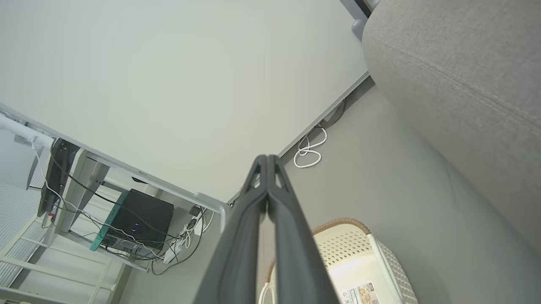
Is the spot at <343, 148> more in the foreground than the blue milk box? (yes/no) not in view
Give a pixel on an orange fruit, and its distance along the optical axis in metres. not in frame
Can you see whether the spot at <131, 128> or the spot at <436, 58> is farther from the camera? the spot at <131, 128>
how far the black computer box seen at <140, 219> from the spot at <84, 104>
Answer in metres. 1.416 metres
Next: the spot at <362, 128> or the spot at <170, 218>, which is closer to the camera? the spot at <362, 128>
